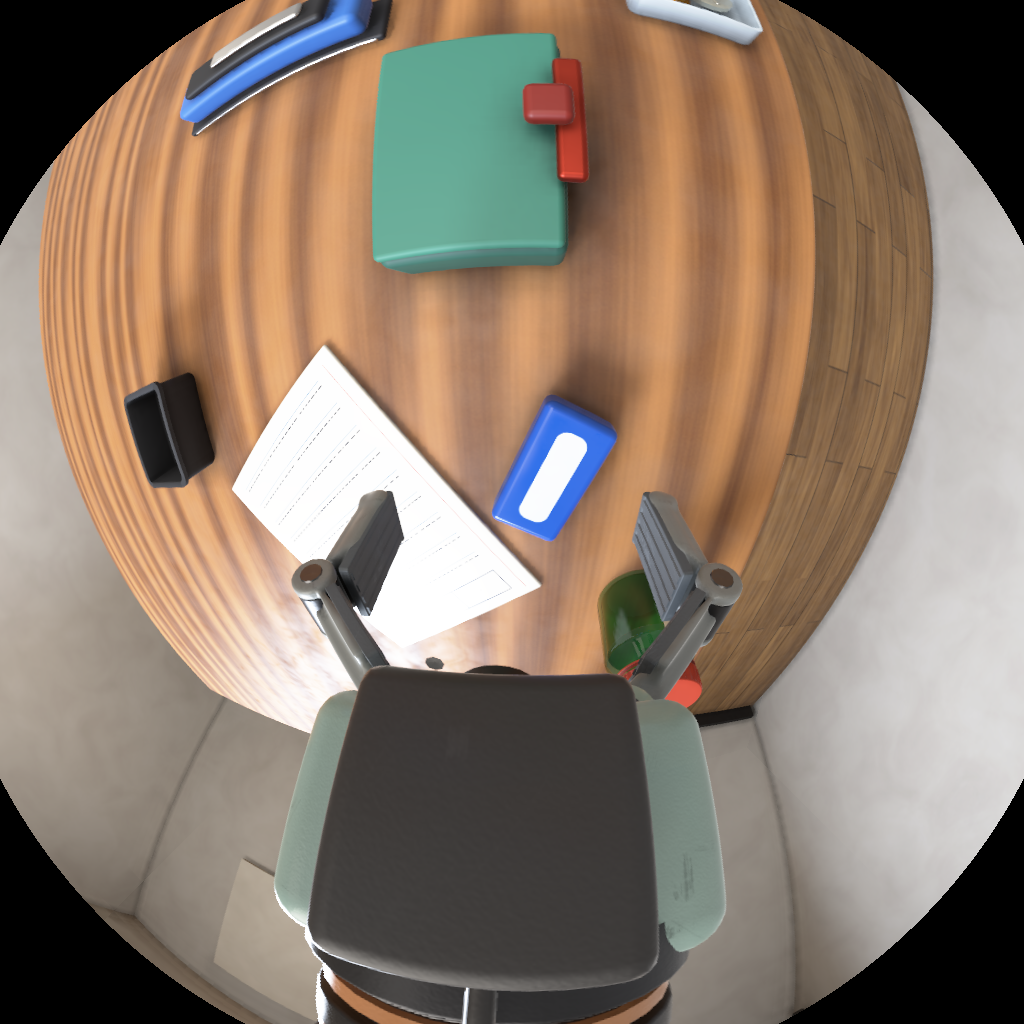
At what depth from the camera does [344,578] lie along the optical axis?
9.8cm

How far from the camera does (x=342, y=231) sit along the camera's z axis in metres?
0.15

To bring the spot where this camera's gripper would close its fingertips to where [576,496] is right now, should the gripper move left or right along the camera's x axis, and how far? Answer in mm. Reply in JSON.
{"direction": "right", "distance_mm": 36}

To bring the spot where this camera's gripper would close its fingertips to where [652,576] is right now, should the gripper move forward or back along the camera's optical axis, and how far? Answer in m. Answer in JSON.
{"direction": "back", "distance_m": 0.020}

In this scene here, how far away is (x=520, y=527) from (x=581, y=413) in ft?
0.27

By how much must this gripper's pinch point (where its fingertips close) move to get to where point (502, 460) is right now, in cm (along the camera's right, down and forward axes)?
(-0.8, -3.4, 8.7)

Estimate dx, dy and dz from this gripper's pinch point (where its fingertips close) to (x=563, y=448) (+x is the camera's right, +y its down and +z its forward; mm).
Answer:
(27, -36, 54)

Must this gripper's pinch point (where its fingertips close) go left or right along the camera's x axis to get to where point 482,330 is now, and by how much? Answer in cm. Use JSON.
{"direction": "left", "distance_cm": 1.9}

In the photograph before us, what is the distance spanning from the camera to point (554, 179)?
0.317ft

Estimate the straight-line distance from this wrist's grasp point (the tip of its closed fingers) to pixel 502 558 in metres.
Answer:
0.13

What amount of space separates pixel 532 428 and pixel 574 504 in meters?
0.05

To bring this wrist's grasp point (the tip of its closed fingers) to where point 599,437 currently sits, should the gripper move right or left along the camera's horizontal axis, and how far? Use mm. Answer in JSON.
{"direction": "right", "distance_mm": 46}

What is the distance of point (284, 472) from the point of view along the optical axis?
237mm

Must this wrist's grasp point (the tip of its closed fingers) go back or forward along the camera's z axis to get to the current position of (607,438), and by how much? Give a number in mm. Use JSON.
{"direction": "forward", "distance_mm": 48}

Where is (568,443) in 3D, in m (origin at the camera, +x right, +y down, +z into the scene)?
(0.031, -0.038, 0.189)

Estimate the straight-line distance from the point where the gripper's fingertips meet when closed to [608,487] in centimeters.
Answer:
11.1

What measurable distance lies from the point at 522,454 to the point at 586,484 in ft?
0.14

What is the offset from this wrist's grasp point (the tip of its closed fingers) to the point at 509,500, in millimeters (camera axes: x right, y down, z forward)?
(-4, -8, 75)

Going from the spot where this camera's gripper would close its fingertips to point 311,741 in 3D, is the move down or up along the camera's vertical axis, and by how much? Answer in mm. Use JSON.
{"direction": "down", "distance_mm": 39}

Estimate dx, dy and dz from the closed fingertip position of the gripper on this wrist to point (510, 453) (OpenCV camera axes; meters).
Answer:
(-0.003, -0.038, 0.084)
